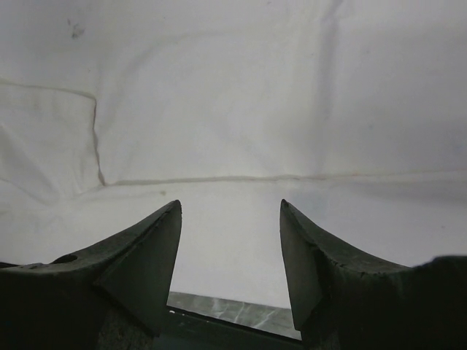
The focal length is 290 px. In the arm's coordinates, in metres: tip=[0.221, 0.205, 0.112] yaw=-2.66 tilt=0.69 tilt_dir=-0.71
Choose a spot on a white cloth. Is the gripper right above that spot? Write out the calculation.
White cloth: at (238, 106)
Spot straight below the gripper: (269, 168)
Gap right in the picture ≈ -0.026 m
Gap up in the picture ≈ 0.051 m
Picture right, in the arm's axes = (cos(yaw), sin(yaw)) = (cos(-2.66), sin(-2.66)) = (-0.886, -0.463)
Picture up, in the arm's axes = (-sin(yaw), cos(yaw)) = (0.463, -0.886)
Move = gap right * picture right + gap up * picture up = -0.026 * (-0.886, -0.463) + 0.051 * (0.463, -0.886) = (0.047, -0.033) m
New position = tip + move = (0.221, 0.205) + (0.047, -0.033) = (0.268, 0.172) m
Distance to move = sqrt(0.047^2 + (-0.033)^2) = 0.057 m
Lined up (within 0.02 m)? 0.057 >= 0.02, so no
